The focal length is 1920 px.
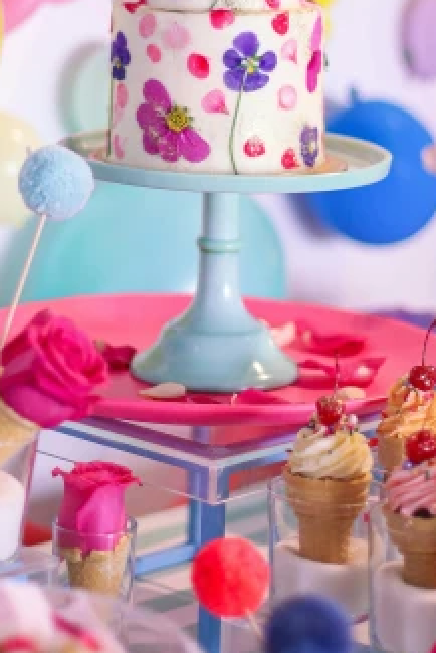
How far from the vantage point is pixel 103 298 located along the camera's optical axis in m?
2.34

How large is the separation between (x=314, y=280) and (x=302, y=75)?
1209mm

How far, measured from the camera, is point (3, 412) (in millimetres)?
1511

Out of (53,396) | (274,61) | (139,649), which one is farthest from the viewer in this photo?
(274,61)

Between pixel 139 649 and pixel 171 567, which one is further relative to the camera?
pixel 171 567

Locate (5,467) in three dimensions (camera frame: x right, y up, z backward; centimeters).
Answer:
(-17, -11, -158)

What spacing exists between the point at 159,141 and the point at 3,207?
555mm

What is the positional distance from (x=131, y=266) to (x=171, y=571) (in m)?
0.52

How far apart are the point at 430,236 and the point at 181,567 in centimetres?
129

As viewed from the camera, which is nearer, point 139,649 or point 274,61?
point 139,649

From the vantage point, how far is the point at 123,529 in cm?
168

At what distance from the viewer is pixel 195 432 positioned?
189 centimetres

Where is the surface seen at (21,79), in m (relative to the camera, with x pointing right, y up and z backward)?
(-0.27, 0.34, -2.65)

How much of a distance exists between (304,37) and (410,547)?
0.62m

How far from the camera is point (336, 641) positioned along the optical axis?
4.09 ft

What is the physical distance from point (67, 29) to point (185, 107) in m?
0.84

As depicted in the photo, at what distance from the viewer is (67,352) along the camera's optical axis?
1.46 meters

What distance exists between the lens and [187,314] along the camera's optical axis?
2.06 metres

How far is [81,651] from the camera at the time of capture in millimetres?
1142

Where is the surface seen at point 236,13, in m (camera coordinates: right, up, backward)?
(0.02, 0.31, -1.89)

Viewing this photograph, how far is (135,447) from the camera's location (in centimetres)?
186

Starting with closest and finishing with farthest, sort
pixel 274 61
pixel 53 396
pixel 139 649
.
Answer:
pixel 139 649, pixel 53 396, pixel 274 61
